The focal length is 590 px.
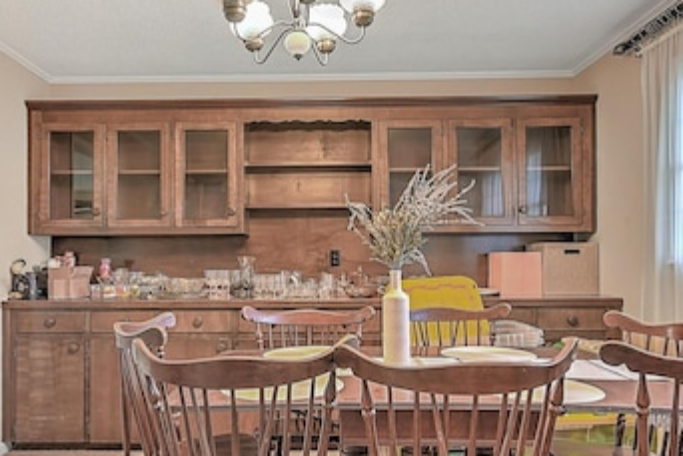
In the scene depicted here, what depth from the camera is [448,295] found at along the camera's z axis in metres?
3.26

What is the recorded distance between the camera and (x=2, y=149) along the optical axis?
143 inches

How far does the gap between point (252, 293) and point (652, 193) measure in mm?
2541

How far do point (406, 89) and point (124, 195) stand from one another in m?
2.12

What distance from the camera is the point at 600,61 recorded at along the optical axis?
4.05 m

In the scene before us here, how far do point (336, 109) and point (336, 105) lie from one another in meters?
0.03

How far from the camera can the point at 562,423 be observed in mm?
2240

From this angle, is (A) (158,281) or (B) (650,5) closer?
(B) (650,5)

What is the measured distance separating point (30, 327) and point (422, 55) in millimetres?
3029

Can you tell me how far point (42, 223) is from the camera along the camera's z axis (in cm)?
392

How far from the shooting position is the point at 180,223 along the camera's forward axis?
4.03 meters

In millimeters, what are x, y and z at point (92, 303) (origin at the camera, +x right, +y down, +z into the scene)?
(-1558, 473, 3595)

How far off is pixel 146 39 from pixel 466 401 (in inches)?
116

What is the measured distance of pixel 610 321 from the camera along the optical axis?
233 centimetres

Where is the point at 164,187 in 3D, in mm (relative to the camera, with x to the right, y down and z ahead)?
(-1225, -273, 4045)

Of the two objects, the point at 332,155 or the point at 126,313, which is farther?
the point at 332,155

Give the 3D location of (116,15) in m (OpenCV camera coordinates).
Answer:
(-1.22, -1.14, 3.22)

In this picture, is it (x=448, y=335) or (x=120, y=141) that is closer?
(x=448, y=335)

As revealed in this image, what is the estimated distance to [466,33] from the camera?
3.62 m

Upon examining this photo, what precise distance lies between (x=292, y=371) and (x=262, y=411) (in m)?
0.17

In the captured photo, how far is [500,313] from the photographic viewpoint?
2617mm
